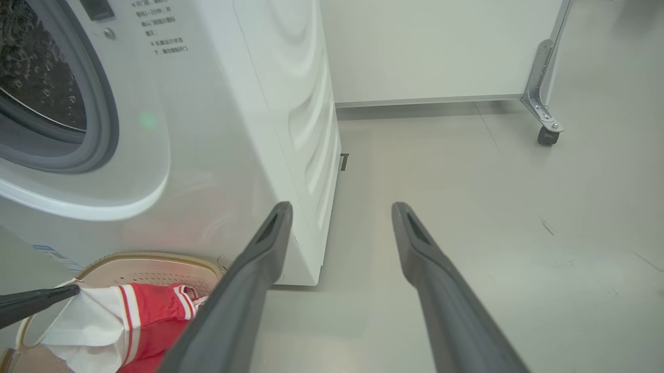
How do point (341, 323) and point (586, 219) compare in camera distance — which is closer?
point (341, 323)

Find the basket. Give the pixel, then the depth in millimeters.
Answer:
(151, 256), 420 millimeters

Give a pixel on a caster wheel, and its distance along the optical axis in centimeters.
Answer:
(545, 135), 66.8 centimeters

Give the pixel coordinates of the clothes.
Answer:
(155, 311)

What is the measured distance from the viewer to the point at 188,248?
0.401m

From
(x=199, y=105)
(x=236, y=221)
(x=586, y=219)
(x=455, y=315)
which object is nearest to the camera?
(x=455, y=315)

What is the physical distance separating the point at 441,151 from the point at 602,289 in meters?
0.478

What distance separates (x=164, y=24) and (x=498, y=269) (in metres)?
0.570

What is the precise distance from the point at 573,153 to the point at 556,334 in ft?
1.742

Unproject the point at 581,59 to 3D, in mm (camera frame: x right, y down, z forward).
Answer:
(1141, -657, 1063)

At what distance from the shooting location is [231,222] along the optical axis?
337mm

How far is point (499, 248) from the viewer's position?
0.487m

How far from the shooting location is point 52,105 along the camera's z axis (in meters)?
0.359

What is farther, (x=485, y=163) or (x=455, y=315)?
(x=485, y=163)

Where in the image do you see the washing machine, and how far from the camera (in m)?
(234,103), 0.219 m

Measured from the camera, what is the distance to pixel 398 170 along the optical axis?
2.346 feet

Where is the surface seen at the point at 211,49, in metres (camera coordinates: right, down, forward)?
(-0.087, -0.118, 0.190)

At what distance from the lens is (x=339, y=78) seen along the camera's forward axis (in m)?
0.833

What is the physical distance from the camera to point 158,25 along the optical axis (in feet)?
0.586

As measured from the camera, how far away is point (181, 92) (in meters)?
0.214

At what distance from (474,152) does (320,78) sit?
47.9 centimetres
